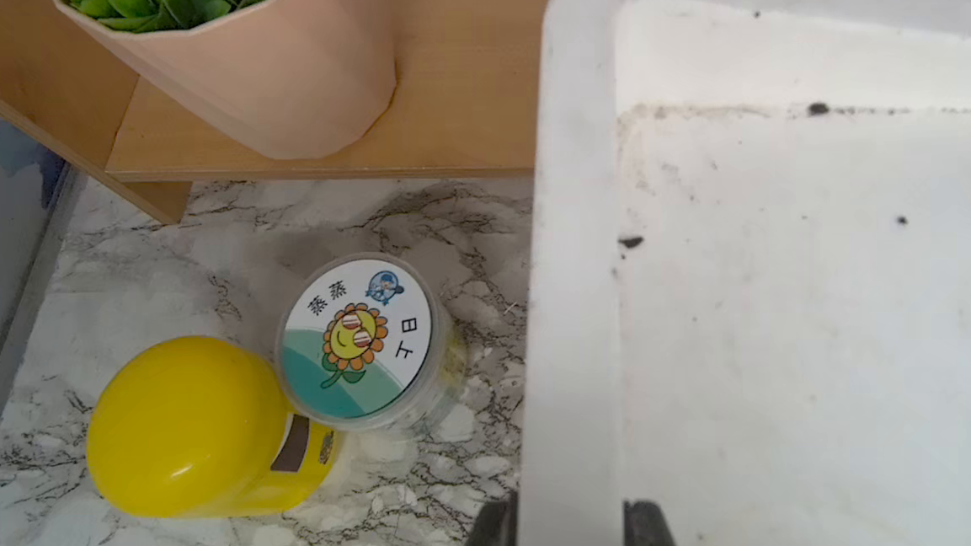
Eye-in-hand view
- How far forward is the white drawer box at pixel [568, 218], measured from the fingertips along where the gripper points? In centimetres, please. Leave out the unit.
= 2.3
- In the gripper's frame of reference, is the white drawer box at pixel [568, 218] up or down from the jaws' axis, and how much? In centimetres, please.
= up 4.2
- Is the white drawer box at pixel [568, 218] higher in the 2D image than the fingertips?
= yes
